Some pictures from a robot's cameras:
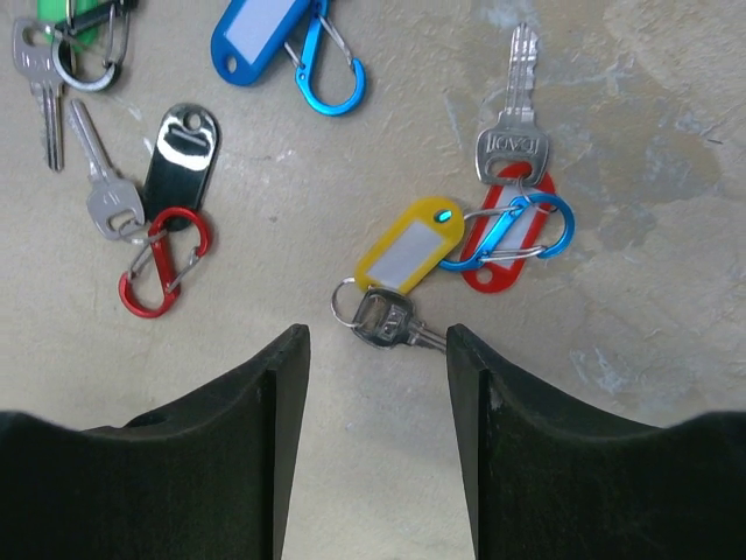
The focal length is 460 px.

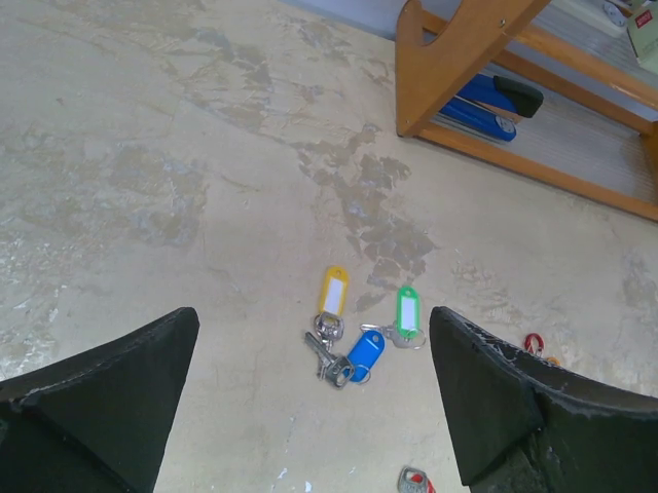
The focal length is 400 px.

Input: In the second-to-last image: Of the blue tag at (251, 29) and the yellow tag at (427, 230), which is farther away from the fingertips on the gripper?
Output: the blue tag
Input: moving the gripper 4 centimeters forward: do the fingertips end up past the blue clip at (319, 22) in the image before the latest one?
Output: no
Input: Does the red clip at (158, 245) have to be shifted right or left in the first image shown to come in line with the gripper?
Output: right
